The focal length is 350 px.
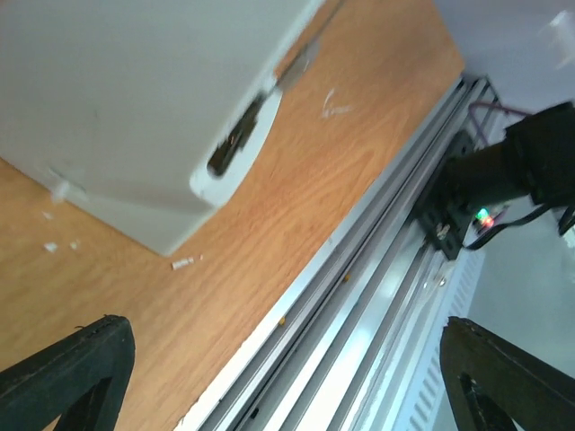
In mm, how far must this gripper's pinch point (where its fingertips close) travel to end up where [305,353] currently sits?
141

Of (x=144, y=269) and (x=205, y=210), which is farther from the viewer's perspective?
(x=144, y=269)

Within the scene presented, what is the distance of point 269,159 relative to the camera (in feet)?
0.809

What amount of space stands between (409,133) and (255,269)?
0.259 metres

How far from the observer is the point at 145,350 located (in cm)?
16.7

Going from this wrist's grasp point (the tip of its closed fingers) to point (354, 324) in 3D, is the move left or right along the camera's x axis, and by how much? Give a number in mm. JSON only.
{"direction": "right", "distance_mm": 51}

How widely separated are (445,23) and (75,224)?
0.624 metres

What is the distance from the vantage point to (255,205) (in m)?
0.229

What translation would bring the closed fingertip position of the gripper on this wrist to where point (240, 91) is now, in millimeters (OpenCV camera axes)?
(-13, -68, 3)

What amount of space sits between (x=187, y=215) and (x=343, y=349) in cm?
15.8

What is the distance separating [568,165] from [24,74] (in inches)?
14.39

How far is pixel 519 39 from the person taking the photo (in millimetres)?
538

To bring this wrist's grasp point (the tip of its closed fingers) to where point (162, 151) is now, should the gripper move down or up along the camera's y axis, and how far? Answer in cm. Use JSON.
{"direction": "up", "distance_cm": 5.5}

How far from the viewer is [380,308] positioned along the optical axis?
279mm

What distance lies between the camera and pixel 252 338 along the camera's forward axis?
0.204 meters

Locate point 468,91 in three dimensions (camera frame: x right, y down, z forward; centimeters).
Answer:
(29.7, -19.7, 56.4)

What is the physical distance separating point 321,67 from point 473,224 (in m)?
0.249

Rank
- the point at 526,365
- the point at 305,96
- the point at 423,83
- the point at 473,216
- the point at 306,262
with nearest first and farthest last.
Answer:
the point at 526,365
the point at 306,262
the point at 305,96
the point at 473,216
the point at 423,83

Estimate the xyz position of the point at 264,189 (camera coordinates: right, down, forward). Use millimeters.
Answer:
(-13, -15, 237)

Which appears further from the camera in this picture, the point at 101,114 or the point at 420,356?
the point at 420,356

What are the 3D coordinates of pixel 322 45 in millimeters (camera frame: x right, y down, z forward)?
(34, -154, 322)

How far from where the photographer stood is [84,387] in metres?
0.073

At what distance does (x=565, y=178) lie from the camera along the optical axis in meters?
0.292

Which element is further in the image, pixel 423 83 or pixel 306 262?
pixel 423 83

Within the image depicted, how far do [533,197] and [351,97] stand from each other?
19.3 centimetres

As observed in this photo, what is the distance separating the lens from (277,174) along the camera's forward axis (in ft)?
0.811

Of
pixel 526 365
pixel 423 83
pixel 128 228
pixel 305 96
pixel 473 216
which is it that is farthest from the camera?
pixel 423 83
